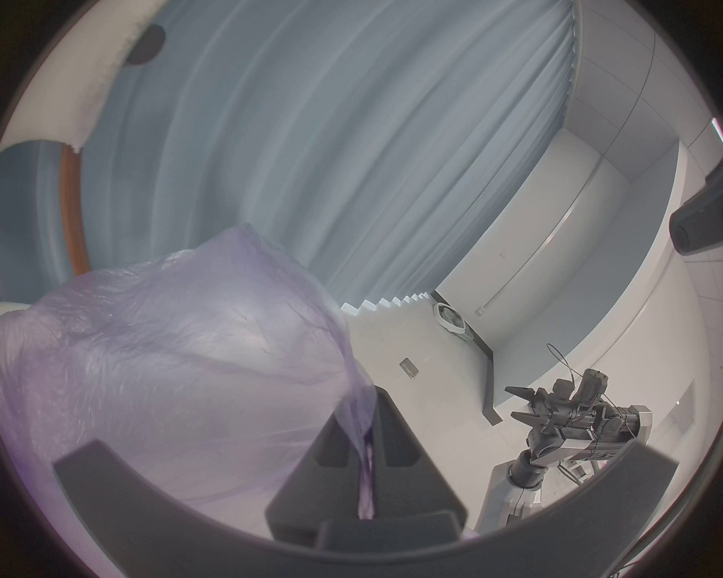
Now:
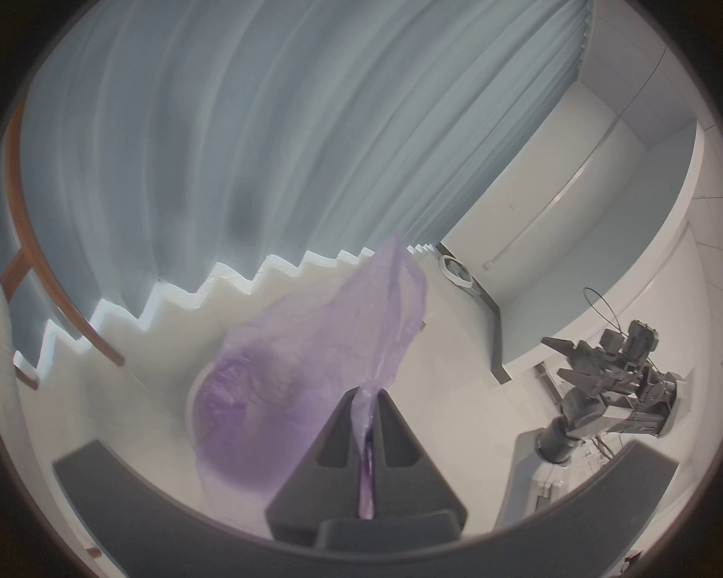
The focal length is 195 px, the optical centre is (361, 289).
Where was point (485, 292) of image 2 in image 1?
[478, 337]
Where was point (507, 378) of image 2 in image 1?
[499, 419]
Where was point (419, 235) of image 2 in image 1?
[416, 285]
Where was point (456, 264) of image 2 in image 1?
[449, 311]
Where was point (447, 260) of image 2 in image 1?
[441, 307]
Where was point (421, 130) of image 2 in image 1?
[416, 203]
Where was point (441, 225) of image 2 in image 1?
[437, 274]
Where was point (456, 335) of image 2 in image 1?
[448, 380]
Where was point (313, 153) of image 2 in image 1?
[326, 226]
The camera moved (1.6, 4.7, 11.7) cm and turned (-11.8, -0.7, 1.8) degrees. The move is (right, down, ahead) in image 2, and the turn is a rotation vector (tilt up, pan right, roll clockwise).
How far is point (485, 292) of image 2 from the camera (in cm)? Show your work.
In image 1: (478, 337)
Lens distortion: too large to triangulate
Depth ≈ 195.2 cm
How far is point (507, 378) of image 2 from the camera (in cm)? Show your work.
In image 1: (499, 419)
Lens distortion: too large to triangulate
Depth ≈ 103.6 cm
